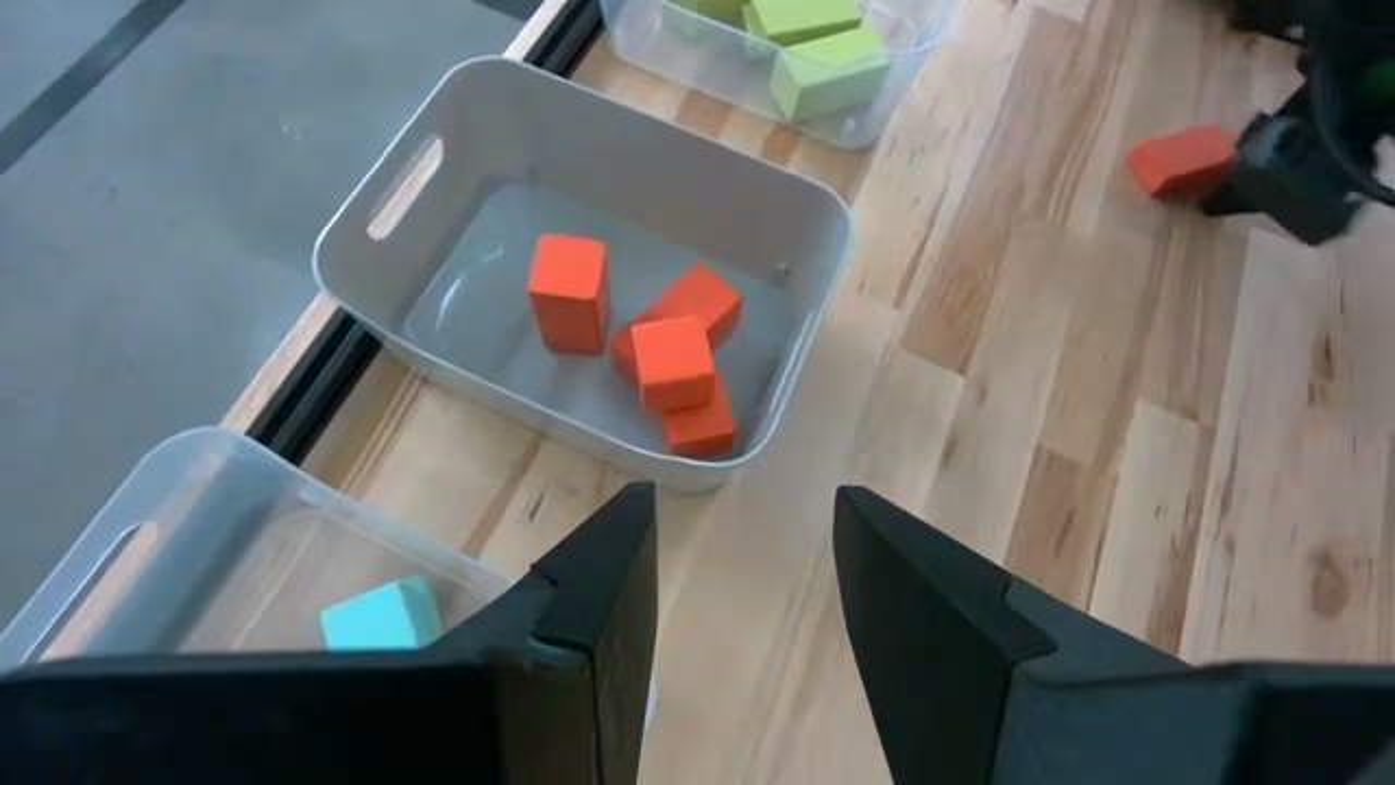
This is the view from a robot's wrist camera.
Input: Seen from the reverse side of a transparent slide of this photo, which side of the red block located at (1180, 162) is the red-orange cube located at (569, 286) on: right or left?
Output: right
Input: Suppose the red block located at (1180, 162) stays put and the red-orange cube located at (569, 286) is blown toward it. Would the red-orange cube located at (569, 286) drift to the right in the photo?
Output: yes
